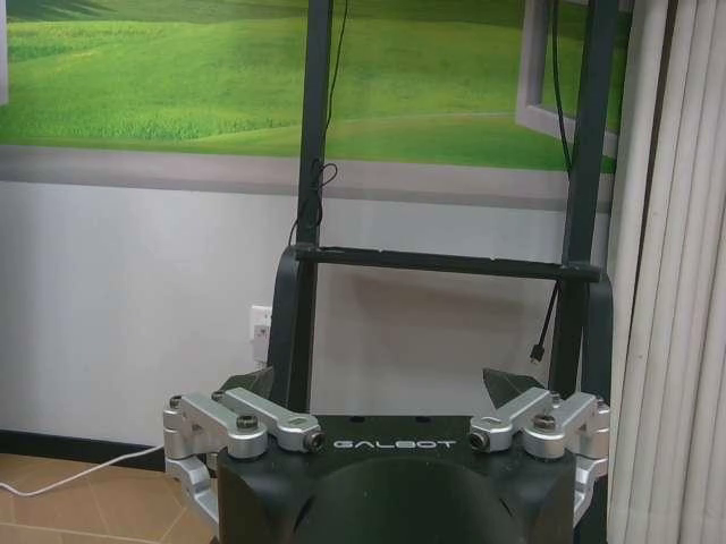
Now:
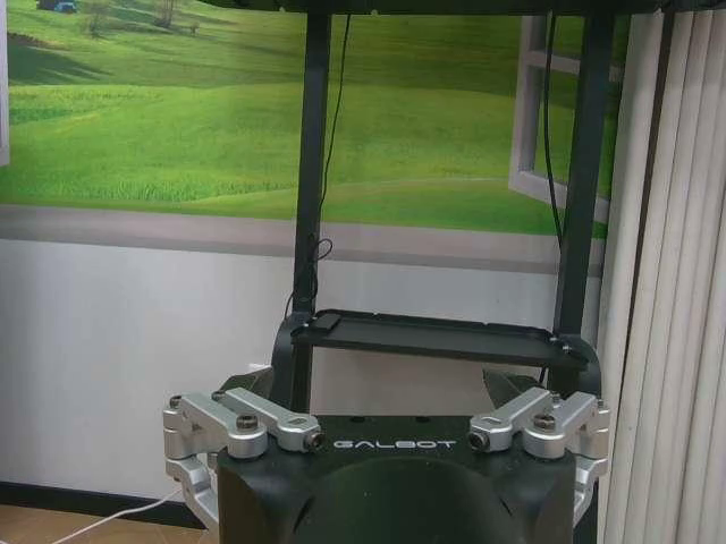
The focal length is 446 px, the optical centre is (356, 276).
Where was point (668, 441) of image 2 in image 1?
[680, 371]
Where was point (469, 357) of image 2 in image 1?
[477, 269]
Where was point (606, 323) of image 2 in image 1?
[616, 253]
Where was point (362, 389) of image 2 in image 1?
[366, 331]
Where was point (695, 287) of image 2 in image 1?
[708, 211]
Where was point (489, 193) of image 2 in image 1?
[495, 128]
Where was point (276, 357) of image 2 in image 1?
[278, 283]
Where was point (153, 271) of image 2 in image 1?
[154, 212]
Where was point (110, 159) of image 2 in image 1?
[111, 97]
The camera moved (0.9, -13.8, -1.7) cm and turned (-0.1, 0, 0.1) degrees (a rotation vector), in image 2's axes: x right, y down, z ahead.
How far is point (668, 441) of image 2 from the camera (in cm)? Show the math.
In image 1: (680, 371)
Lens distortion: small
Corrected for the turn = (680, 371) rotated by (0.1, 0, -0.1) degrees = (680, 370)
Shift in y = 370 - 441 = -71 px
Pixels from centre = 370 - 276 = 94 px
Depth = (focal length * move down - pixels from centre * move ahead) / shift = (446 * (-13.8) - 94 * (-1.7)) / (-71) = (-6154.8 - (-159.8)) / (-71) = -5995 / (-71) = 84.4 cm
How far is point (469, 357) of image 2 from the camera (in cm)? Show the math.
In image 1: (477, 269)
Lens distortion: small
Corrected for the turn = (477, 269) rotated by (0.1, 0, -0.1) degrees = (477, 268)
Shift in y = 268 - 357 = -89 px
Pixels from centre = 268 - 276 = -8 px
Depth = (focal length * move down - pixels from centre * move ahead) / shift = (446 * (-13.8) - (-8) * (-1.7)) / (-89) = (-6154.8 - 13.6) / (-89) = -6168.4 / (-89) = 69.3 cm
